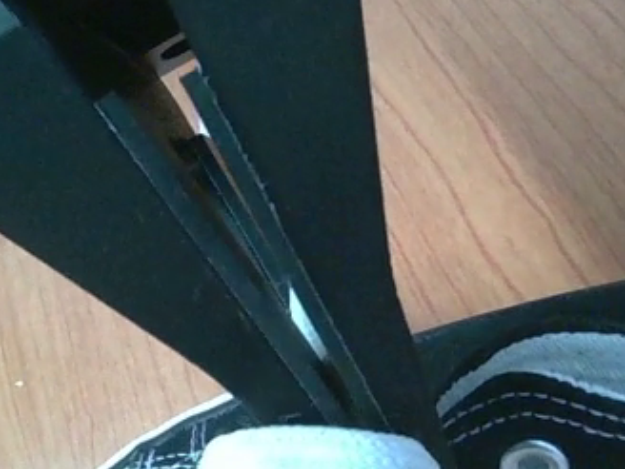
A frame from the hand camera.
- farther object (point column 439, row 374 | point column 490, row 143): point column 490, row 143
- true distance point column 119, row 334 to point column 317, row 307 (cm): 17.3
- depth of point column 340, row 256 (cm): 8.1
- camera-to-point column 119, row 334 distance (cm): 24.2
